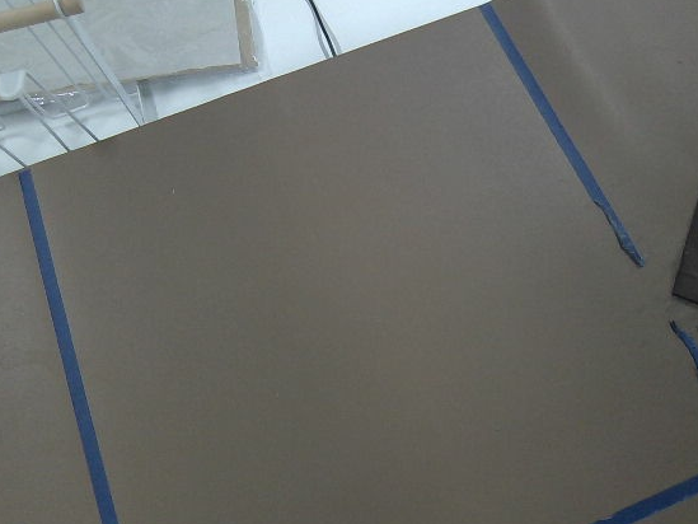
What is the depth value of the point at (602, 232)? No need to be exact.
44 centimeters

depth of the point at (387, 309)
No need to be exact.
43 centimeters

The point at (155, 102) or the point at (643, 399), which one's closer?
The point at (643, 399)

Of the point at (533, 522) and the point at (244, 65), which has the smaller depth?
The point at (533, 522)

